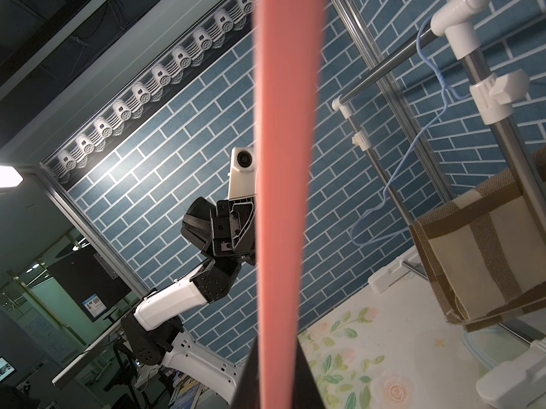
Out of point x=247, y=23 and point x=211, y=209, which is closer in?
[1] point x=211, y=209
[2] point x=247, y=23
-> 1
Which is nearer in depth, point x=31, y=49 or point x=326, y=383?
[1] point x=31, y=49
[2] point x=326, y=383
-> 2
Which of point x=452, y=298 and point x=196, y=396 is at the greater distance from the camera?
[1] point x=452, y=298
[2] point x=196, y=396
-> 2
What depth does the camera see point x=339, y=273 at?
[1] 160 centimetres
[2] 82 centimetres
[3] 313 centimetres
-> 2
